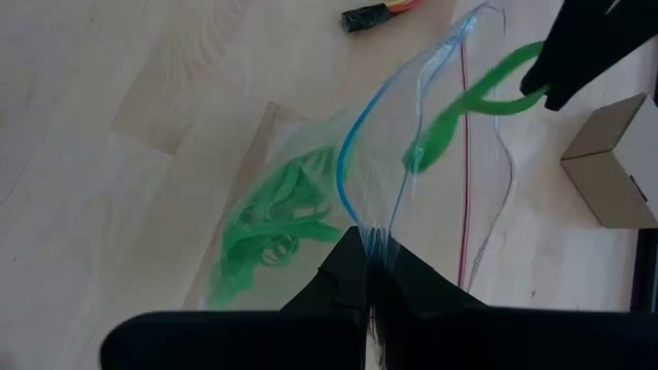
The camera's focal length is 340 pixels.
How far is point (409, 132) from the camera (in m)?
0.30
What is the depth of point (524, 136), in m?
0.35
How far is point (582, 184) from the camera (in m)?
0.36
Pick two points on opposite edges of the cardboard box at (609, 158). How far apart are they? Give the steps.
Actual span ≈ 14.0 cm
Edge pixels: (609, 105), (609, 227)
Span in the image = 227 − 105 = 122 px
